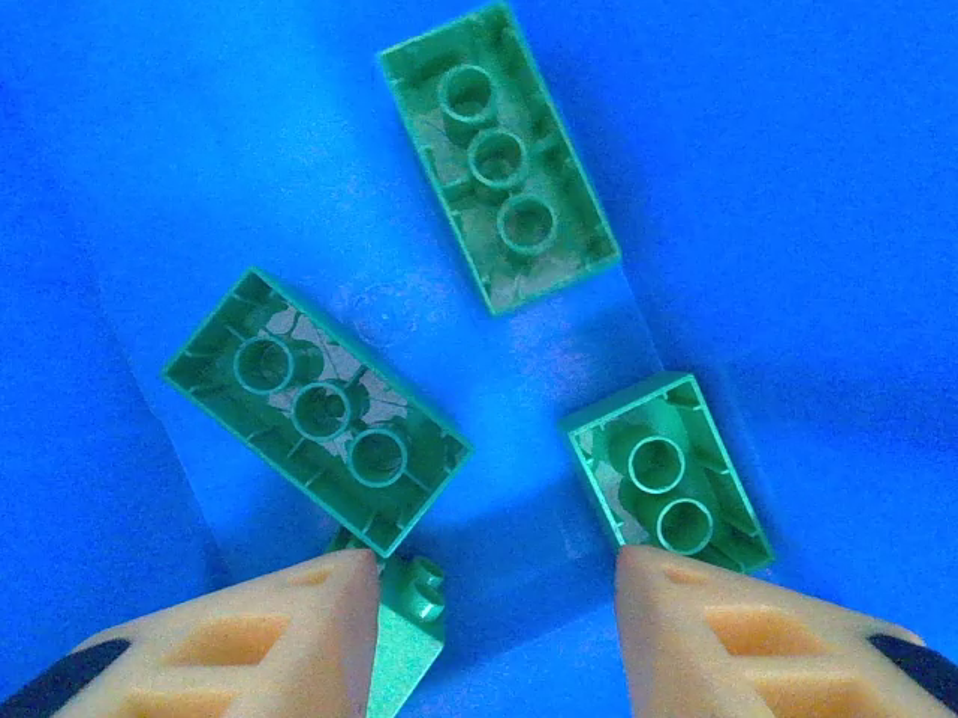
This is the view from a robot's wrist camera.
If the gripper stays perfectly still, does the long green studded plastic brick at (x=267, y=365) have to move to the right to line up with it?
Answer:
yes
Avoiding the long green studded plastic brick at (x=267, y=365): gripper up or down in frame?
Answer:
down
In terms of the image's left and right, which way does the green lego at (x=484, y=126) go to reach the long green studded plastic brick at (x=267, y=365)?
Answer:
left
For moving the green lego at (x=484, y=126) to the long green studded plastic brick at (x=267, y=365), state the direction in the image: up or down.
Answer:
down
